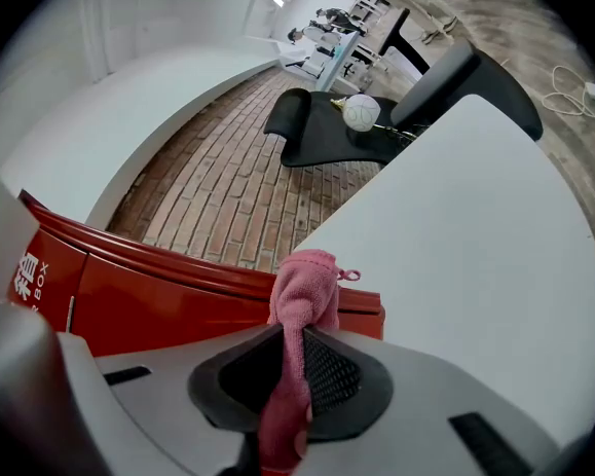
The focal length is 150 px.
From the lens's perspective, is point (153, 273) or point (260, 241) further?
point (260, 241)

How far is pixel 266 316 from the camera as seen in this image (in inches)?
4.29

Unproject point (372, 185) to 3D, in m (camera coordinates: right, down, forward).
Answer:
(0.134, -0.095, 0.257)

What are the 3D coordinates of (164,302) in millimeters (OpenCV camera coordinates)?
(-95, 45, 85)

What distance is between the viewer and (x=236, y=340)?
0.071 metres

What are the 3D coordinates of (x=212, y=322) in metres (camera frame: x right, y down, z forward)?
(-0.061, 0.059, 0.093)

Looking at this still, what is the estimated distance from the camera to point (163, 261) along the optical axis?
9.5 cm

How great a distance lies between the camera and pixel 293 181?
76.1cm

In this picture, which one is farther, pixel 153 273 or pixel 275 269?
pixel 275 269

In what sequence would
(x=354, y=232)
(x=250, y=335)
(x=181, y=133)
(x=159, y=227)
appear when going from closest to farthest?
(x=250, y=335), (x=354, y=232), (x=159, y=227), (x=181, y=133)

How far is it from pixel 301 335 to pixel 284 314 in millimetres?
19

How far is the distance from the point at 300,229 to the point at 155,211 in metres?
0.580

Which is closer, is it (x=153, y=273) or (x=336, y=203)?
(x=153, y=273)

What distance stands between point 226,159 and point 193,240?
422 millimetres

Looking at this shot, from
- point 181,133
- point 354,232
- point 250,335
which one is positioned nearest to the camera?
point 250,335

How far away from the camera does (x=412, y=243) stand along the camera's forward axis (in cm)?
16.2

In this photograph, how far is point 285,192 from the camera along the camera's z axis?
2.331 feet

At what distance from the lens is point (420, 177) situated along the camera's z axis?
0.166 metres

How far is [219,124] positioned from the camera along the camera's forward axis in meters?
0.745

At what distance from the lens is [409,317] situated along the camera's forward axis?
135mm

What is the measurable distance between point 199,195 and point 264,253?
348 mm

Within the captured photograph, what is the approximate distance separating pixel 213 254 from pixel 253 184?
0.353 meters

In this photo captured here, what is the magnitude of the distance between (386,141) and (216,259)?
0.804 meters
